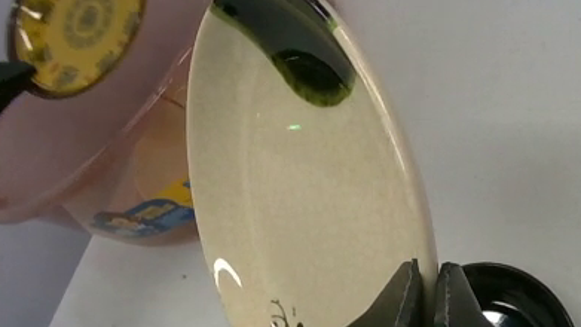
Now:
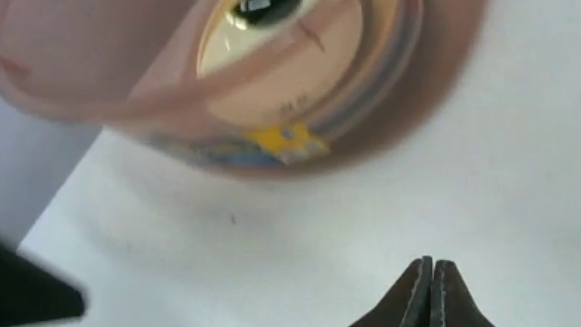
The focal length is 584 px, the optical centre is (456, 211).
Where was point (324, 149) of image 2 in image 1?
hidden
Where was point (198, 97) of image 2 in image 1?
[105, 166]
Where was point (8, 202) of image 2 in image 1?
[21, 321]
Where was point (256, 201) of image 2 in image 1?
[197, 255]
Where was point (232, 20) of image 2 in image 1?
hidden
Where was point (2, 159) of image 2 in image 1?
[10, 286]
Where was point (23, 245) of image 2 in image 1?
out of view
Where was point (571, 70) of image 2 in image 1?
[398, 81]
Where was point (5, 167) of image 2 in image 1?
[13, 292]
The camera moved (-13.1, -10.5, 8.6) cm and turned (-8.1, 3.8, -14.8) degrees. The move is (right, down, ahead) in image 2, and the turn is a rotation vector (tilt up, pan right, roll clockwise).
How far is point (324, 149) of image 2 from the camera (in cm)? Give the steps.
Match in image 1: hidden, so can't triangulate
Depth by eye ≈ 43.9 cm
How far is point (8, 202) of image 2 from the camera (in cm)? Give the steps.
Match in image 1: (21, 321)
Lens distortion: too large to triangulate
Depth by eye ≈ 62.5 cm
